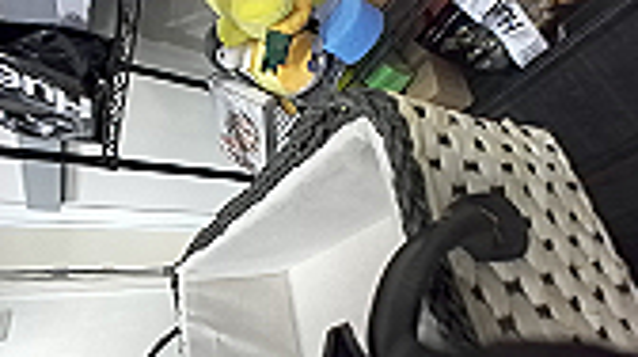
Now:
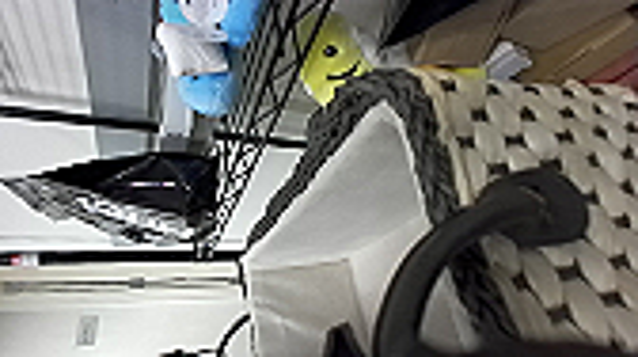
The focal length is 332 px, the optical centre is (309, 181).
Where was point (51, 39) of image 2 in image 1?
out of view
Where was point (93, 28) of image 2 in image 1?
out of view
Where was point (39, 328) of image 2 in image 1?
out of view
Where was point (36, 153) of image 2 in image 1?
out of view
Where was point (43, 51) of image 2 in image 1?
out of view
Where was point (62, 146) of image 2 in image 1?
out of view
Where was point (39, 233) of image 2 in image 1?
out of view
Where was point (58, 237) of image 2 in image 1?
out of view
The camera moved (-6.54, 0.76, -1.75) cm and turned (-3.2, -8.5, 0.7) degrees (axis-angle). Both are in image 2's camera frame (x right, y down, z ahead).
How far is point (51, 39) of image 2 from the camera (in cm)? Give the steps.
In image 1: out of view, so can't triangulate
Estimated depth ≈ 63.8 cm
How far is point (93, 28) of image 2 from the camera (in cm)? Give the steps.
In image 1: out of view, so can't triangulate
Estimated depth ≈ 58.6 cm
